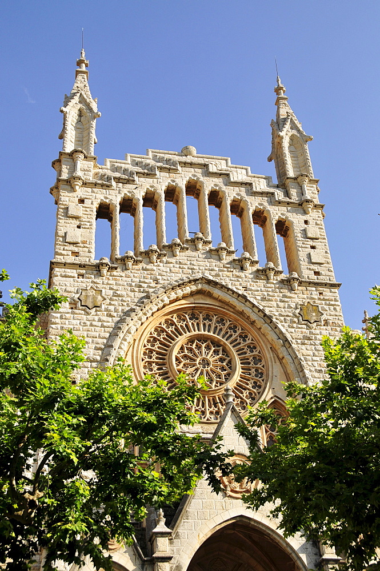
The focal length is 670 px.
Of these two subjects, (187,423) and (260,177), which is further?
(260,177)

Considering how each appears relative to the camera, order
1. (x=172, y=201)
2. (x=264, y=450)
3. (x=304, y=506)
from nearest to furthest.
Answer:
(x=304, y=506), (x=264, y=450), (x=172, y=201)

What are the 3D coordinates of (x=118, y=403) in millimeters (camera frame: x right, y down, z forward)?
(-1312, 2167, 12305)

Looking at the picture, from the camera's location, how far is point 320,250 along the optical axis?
23.2 meters

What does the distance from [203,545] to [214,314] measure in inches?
280

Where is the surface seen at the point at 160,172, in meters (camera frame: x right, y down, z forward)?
(-1.03, -3.99, 23.72)

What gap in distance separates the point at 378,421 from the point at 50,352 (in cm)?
628

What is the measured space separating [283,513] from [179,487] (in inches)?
80.4

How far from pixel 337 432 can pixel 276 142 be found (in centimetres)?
1623

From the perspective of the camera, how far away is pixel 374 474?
11.5 meters

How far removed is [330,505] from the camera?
448 inches

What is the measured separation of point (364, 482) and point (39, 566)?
780 centimetres

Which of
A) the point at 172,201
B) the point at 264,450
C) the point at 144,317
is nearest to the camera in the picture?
the point at 264,450

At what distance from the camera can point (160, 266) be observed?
21266mm

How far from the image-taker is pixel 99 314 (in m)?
19.7

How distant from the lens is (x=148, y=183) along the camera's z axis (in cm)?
2330

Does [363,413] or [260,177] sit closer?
[363,413]

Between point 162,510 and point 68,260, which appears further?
point 68,260

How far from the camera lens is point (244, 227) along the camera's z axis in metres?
23.6

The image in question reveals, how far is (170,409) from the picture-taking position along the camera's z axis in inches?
500

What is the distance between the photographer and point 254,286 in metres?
21.6

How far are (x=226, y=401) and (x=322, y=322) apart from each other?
5.38m

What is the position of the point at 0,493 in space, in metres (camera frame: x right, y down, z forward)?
(-3.24, 3.56, 11.46)
